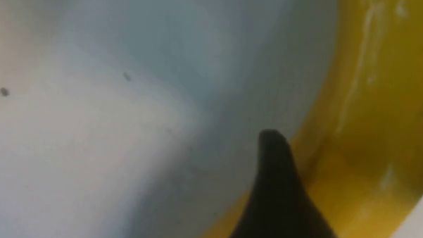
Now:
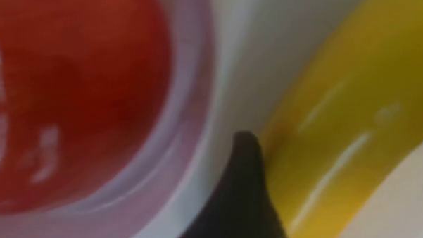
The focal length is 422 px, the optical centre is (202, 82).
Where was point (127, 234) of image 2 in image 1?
out of view
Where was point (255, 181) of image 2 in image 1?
on the gripper
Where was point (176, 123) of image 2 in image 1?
out of view
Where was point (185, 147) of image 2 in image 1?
out of view
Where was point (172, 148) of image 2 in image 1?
out of view
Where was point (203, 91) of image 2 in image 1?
out of view
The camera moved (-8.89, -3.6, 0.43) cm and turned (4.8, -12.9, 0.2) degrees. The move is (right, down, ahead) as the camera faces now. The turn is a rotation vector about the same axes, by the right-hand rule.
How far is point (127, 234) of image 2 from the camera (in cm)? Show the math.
In image 1: out of view, so can't triangulate
Depth by eye ≈ 16.9 cm
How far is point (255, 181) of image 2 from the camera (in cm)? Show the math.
In image 1: it moves with the camera, so can't triangulate
Depth by eye ≈ 9.0 cm
